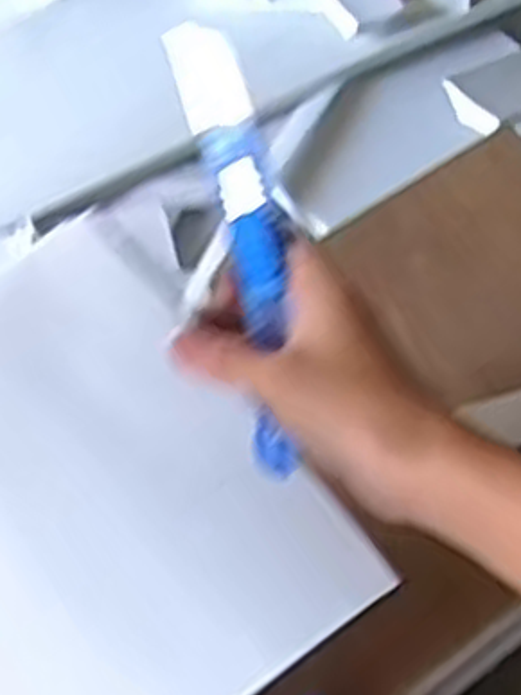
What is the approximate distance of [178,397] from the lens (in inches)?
17.97

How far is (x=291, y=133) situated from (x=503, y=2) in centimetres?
18.9

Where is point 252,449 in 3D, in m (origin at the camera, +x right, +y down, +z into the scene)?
(-0.003, 0.038, 0.459)

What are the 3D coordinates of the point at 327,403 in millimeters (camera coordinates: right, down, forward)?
(23, 18, 408)

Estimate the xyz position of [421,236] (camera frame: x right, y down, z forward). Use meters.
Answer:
(0.094, -0.065, 0.692)

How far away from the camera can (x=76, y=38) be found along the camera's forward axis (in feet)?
2.676

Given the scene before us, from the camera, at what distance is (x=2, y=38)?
2.727 ft

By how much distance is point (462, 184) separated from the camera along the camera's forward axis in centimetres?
69.8

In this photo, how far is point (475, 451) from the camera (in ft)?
1.292

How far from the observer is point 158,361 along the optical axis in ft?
1.492

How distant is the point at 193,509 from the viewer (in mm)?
474

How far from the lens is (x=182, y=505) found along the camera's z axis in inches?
18.64

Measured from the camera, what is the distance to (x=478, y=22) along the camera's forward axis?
80.2 cm
